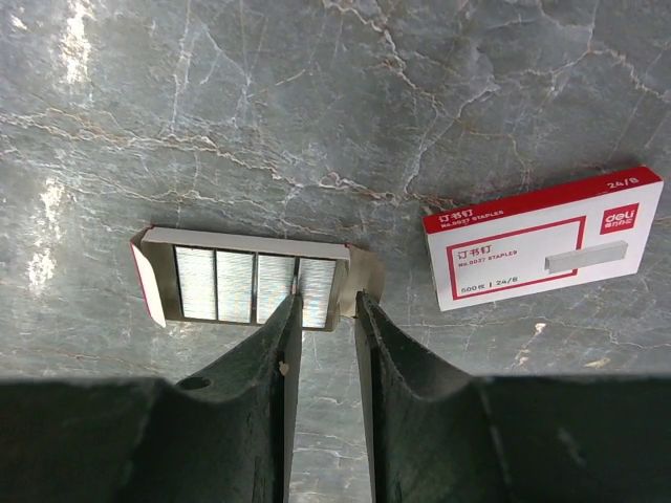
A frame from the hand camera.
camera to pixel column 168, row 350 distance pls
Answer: 184 mm from the camera.
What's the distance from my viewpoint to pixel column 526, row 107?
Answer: Roughly 112 mm.
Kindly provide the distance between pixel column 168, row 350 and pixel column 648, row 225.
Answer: Around 190 mm, point to point.
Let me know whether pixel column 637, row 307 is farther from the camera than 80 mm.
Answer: yes
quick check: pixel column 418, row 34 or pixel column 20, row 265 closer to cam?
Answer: pixel column 418, row 34
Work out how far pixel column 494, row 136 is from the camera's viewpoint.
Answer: Looks like 117 mm.
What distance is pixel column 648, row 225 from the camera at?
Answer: The camera is 127 mm from pixel column 648, row 225.
